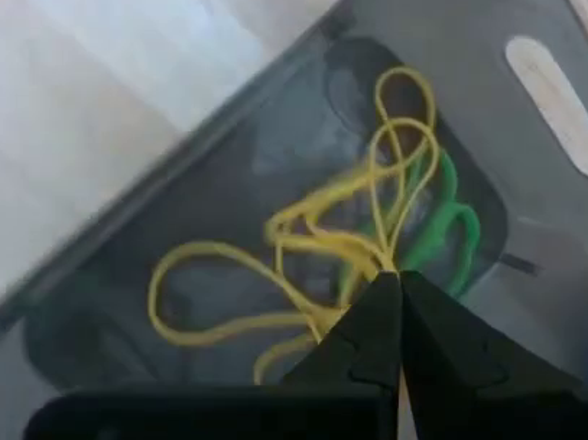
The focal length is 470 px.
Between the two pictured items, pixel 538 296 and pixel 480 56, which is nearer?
pixel 480 56

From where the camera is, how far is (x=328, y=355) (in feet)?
0.219

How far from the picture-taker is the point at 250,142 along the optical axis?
0.180m

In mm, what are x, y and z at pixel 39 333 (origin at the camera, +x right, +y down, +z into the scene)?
(-89, 40, 178)

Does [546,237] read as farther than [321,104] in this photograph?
Yes

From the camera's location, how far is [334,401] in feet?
0.116

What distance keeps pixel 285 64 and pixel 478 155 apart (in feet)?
0.303

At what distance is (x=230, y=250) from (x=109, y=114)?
64 mm

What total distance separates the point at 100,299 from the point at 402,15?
6.24 inches

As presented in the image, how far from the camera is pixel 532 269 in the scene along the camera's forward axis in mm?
213

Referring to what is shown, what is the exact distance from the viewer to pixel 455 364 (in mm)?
63

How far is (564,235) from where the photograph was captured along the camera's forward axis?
0.214m

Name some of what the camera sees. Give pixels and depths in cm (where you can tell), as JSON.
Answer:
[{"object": "bin", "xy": [569, 33], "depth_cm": 19.7}, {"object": "yellow band", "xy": [322, 241]}]

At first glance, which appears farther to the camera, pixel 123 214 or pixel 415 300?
pixel 123 214

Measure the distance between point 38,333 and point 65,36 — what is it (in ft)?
0.339

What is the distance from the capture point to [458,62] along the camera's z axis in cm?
19.0

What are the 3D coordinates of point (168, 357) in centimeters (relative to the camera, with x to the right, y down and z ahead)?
(-4.7, 5.2, 18.7)

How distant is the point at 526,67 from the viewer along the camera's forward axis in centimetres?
19.6
